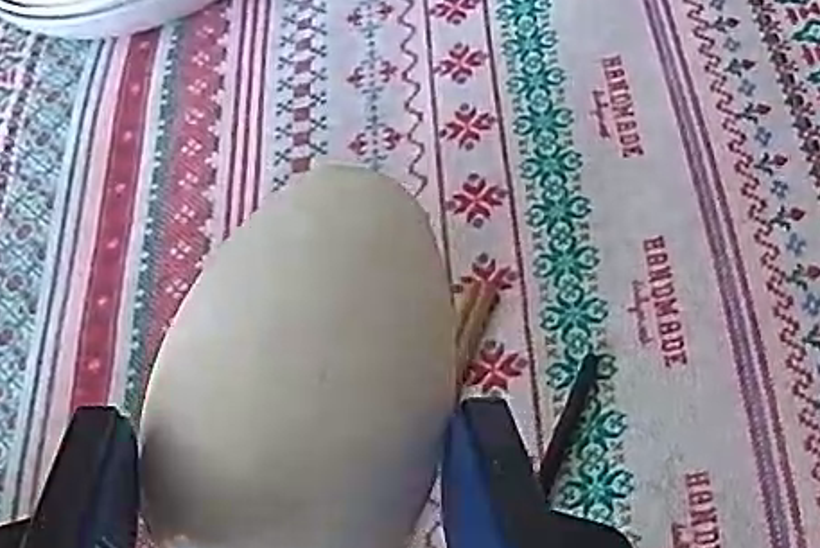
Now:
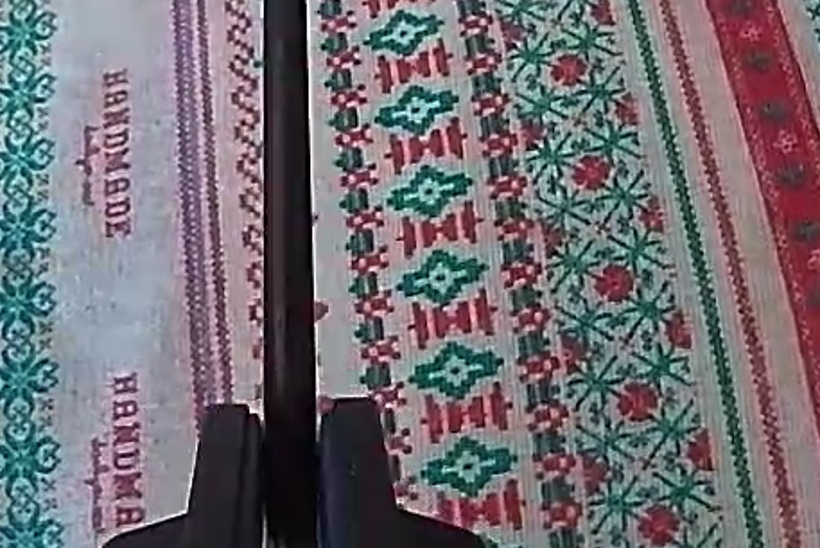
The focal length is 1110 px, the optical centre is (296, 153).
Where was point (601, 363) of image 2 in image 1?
out of view
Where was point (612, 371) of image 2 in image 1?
out of view
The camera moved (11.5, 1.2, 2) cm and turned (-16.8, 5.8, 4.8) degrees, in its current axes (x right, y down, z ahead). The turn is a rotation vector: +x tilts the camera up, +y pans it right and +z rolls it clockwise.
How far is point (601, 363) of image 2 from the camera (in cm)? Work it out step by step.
Same point in image 1: out of view, so can't triangulate
Depth by eye ≈ 18.7 cm
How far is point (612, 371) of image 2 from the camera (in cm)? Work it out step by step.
Same point in image 1: out of view, so can't triangulate
Depth by eye ≈ 18.5 cm
